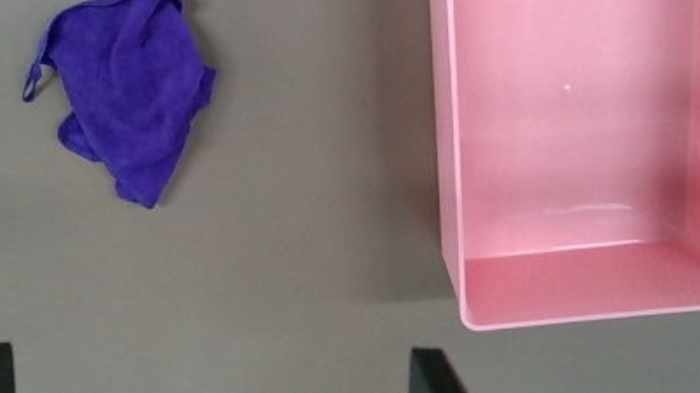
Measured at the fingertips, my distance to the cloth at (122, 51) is 16.1 in.
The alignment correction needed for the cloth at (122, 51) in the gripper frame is 3.9 in left and 2.6 in up.
